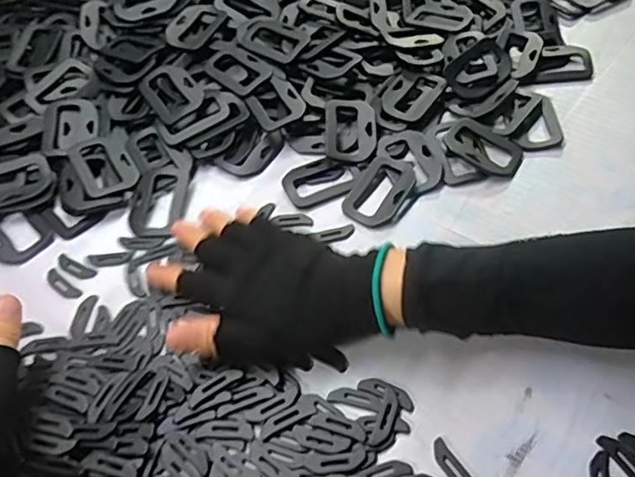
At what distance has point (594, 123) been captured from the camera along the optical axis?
44.3 cm

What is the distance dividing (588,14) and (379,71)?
0.769 ft

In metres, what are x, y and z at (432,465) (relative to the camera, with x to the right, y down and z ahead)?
(0.065, 0.127, 0.305)

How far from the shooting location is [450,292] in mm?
306

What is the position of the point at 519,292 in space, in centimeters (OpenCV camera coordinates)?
(11.4, 3.0, 30.2)

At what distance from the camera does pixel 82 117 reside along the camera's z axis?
0.505m

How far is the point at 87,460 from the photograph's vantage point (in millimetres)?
327

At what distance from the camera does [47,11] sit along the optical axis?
605mm

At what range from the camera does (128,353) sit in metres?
0.375

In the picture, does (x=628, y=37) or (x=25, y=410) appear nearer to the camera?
(x=25, y=410)

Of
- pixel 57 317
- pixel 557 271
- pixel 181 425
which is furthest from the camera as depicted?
pixel 57 317

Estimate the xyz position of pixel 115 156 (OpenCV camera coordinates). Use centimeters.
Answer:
(-16.7, -6.8, 47.7)

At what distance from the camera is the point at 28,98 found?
514mm

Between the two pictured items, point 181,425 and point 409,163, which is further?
point 409,163

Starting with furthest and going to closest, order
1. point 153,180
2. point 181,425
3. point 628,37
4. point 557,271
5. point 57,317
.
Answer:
point 628,37 → point 153,180 → point 57,317 → point 181,425 → point 557,271

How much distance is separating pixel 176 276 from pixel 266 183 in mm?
111

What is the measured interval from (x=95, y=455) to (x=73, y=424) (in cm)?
2.6

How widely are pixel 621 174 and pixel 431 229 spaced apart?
15.6cm

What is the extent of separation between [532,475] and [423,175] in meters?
0.229

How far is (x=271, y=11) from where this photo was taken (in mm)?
542

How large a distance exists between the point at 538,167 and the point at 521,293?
0.159 metres

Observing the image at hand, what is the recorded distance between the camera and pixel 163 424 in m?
0.339

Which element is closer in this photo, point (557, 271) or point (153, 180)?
point (557, 271)
